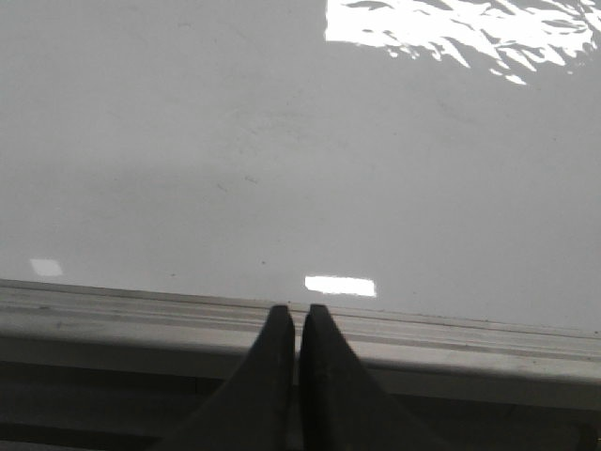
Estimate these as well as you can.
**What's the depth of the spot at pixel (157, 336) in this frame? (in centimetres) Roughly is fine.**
About 18 cm.

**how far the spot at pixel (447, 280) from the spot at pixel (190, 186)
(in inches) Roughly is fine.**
Best guess: 4 in.

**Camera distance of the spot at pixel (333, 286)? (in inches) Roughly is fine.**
I'd say 7 in.

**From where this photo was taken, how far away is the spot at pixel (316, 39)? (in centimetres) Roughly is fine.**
It's roughly 19 cm from the lens.

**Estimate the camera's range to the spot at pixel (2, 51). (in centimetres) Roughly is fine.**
Depth: 19 cm.

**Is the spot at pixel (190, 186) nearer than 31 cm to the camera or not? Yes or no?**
yes

